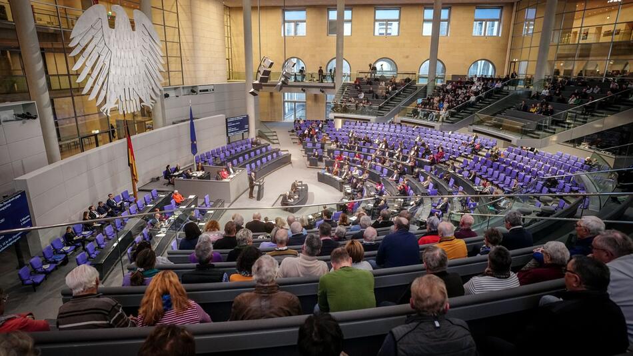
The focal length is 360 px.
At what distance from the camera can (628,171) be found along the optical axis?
7.30 metres

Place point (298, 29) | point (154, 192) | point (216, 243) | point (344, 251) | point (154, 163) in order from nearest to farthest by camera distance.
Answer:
point (344, 251) → point (216, 243) → point (154, 192) → point (154, 163) → point (298, 29)

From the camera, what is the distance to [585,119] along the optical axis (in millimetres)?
14672

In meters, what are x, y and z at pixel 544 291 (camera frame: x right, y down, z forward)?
(1.51, 0.75, 2.39)

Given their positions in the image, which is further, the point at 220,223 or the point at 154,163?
the point at 154,163

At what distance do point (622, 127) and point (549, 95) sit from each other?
331 cm

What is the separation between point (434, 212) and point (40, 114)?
11799 millimetres

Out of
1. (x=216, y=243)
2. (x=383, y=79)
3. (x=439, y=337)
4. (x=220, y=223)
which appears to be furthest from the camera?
(x=383, y=79)

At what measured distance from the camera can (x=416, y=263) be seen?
3852 mm

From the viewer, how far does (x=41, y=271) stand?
7.88 meters

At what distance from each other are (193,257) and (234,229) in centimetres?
77

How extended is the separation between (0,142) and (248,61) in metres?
16.2

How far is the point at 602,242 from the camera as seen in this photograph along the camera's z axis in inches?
101

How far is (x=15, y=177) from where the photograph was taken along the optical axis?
1020 cm

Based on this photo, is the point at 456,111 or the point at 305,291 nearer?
the point at 305,291

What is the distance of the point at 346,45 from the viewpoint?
30.4m

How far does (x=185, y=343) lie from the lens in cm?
154

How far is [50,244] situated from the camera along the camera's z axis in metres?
8.52

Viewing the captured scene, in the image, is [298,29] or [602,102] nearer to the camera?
[602,102]

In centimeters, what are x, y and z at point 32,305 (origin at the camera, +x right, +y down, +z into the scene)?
(-545, 244, 693)

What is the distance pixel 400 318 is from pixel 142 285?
7.77 ft

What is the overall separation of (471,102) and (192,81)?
52.5 ft

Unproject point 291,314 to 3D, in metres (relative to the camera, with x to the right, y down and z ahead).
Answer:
(-0.16, 0.88, 2.34)
